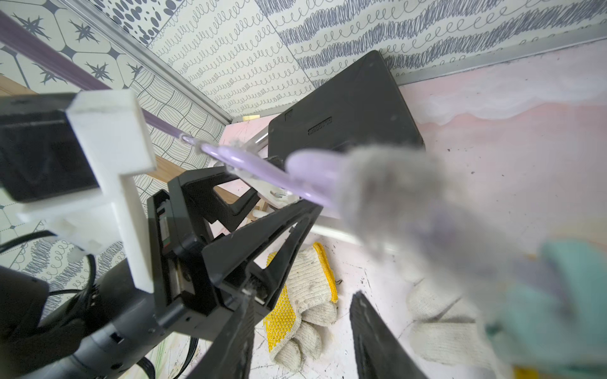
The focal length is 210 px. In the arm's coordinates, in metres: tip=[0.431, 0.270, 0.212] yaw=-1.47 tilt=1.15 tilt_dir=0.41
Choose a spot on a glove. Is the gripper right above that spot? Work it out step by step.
Glove: pixel (306, 302)
Spot straight below the gripper: (402, 326)
Gap right in the image ≈ -0.111 m
Gap up in the image ≈ 0.026 m
Image right, in the arm's axes = (cos(yaw), sin(yaw)) = (cos(-1.47), sin(-1.47)) = (0.101, -0.995)
Image up, in the arm's axes = (-sin(yaw), cos(yaw)) = (0.995, 0.101)
Move = gap right × image right + gap up × image up = -0.111 × (0.101, -0.995) + 0.026 × (0.995, 0.101) = (0.015, 0.113) m
New position = tip + move = (0.431, 0.270) + (0.015, 0.113) = (0.446, 0.383) m
Length of the move = √(0.015² + 0.113²) = 0.114 m
Lined up (within 0.02 m)? 0.114 ≥ 0.02, so no
